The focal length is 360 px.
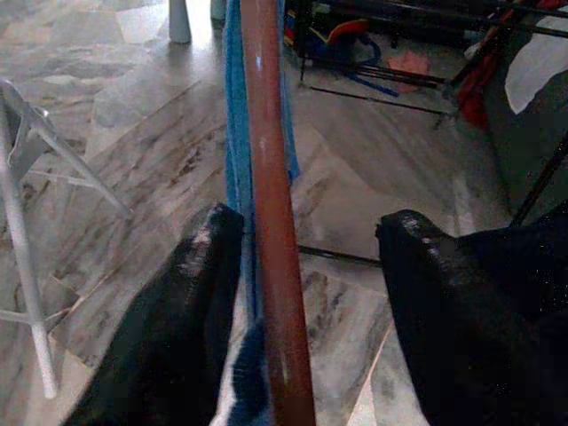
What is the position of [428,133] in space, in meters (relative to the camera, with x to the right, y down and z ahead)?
(0.460, -0.242, 1.163)

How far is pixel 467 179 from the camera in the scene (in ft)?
3.492

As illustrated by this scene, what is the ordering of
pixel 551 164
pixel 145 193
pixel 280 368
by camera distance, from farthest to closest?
pixel 145 193
pixel 551 164
pixel 280 368

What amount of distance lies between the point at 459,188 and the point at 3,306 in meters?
1.163

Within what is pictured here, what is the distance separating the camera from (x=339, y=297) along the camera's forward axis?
836mm

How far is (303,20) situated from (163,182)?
0.631 m

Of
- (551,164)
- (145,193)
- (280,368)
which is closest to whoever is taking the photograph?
(280,368)

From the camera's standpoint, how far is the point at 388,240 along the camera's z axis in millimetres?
92

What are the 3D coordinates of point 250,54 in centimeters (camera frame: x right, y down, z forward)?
(-0.8, -3.7, 8.6)

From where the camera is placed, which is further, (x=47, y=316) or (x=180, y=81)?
(x=180, y=81)

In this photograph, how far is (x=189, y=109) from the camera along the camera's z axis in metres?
1.136

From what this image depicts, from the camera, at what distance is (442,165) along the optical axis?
42.88 inches

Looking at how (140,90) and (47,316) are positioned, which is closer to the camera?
(47,316)

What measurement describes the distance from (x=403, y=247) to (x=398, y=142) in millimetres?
1113

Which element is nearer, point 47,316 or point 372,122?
point 47,316

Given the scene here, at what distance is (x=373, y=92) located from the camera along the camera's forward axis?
4.091ft

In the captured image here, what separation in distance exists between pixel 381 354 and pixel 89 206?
0.786 m

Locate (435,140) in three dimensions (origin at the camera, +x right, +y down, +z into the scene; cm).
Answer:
(47.7, -21.7, 114.8)

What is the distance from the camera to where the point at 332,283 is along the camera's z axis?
33.60 inches

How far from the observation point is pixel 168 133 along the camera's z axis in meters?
1.070

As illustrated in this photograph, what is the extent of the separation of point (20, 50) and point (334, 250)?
4.006ft

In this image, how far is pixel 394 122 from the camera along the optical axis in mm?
1178

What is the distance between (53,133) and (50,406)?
0.500m
